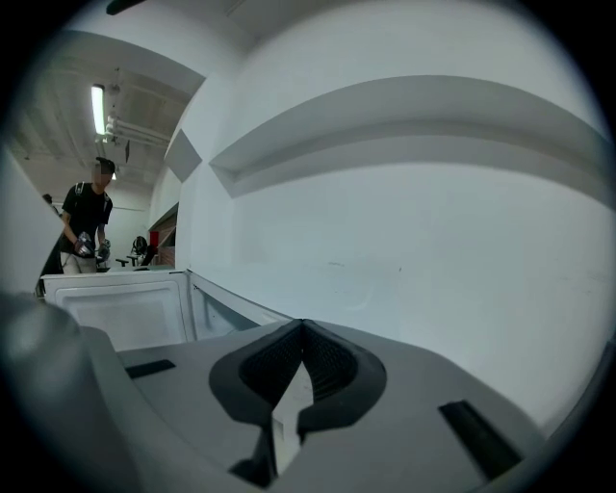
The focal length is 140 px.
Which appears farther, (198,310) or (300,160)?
(300,160)

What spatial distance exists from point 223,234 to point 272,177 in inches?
15.24

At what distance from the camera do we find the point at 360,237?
0.381 m

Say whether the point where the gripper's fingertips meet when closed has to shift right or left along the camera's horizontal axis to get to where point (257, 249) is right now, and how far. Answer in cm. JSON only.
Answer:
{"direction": "left", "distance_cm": 20.0}

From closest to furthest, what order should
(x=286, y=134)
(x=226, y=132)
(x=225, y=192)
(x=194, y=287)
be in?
1. (x=194, y=287)
2. (x=286, y=134)
3. (x=226, y=132)
4. (x=225, y=192)

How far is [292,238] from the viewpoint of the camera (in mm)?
495

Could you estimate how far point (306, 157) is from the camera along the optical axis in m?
0.476

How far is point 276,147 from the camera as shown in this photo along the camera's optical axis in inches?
20.16

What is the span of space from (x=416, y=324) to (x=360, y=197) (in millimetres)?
370

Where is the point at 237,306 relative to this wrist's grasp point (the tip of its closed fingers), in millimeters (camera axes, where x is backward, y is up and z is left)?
(-86, -36, 96)

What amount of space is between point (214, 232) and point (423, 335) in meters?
0.891

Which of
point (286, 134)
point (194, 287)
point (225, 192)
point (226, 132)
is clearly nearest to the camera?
point (194, 287)

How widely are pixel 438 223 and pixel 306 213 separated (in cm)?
37.6

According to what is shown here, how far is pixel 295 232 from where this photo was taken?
487 millimetres

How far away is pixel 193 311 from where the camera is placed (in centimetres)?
30.7

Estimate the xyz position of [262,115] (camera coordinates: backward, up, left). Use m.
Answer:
(-0.373, 0.434, 0.150)

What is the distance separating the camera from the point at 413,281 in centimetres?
30.7

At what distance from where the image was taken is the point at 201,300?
1.066 ft

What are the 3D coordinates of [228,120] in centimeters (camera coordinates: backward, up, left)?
(-50.3, 58.6, 36.9)

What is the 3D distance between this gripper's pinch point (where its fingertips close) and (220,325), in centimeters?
40.9

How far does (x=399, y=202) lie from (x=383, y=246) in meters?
0.123

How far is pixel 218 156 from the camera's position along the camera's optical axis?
531 millimetres

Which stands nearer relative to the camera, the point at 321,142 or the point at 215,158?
the point at 321,142

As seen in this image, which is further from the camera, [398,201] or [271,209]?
[271,209]

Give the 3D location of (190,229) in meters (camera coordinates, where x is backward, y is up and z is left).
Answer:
(-0.562, 0.076, 0.541)

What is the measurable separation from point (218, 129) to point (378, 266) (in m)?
0.938

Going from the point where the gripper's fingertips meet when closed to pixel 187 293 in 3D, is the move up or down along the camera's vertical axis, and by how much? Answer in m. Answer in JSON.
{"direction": "down", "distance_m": 0.066}
